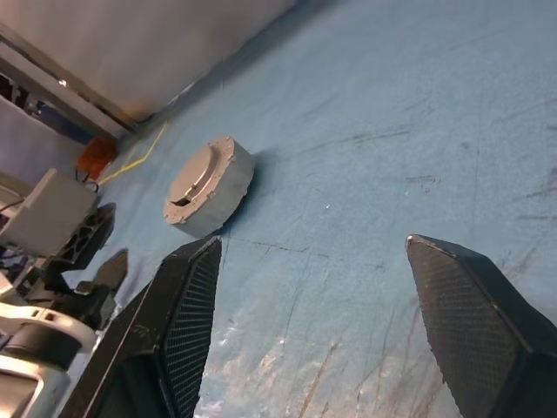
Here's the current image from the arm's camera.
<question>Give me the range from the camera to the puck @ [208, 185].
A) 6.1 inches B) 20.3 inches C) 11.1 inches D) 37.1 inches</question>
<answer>C</answer>
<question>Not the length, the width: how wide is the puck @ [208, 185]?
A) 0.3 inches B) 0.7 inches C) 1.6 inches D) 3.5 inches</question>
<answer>D</answer>
